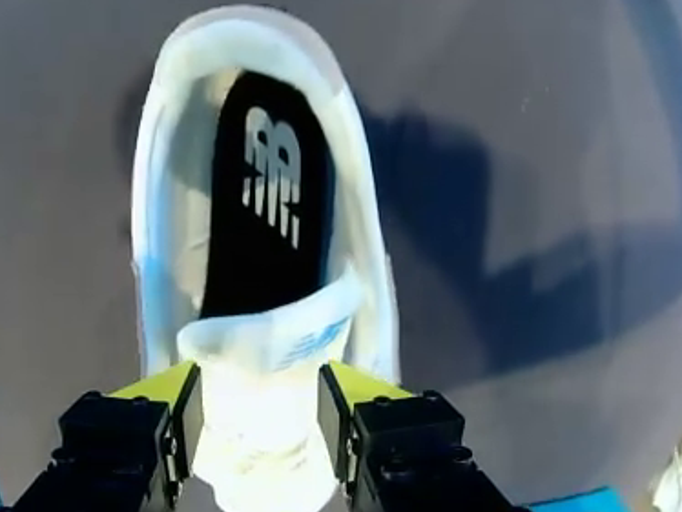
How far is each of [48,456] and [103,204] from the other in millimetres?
244

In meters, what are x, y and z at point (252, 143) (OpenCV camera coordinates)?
(-0.038, -0.049, 0.160)

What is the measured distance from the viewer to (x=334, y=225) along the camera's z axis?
155 millimetres

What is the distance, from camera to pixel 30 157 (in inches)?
6.91

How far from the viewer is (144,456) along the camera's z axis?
62 mm

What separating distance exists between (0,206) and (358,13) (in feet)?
0.85

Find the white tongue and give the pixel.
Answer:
(263,450)

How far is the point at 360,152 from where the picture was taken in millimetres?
123

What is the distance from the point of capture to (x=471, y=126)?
0.716 feet

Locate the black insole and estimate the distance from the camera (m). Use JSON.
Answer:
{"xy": [263, 199], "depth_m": 0.167}

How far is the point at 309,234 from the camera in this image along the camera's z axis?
6.56 inches

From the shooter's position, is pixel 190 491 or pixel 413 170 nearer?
pixel 413 170

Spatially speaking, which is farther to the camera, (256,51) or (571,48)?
(571,48)

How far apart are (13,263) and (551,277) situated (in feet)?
1.25

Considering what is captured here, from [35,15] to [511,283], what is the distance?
1.203 feet

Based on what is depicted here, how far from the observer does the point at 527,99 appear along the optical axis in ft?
0.72

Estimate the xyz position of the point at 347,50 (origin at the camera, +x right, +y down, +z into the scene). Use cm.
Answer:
(0.8, -11.4, 19.5)

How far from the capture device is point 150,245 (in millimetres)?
125

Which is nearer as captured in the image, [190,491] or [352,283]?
[352,283]
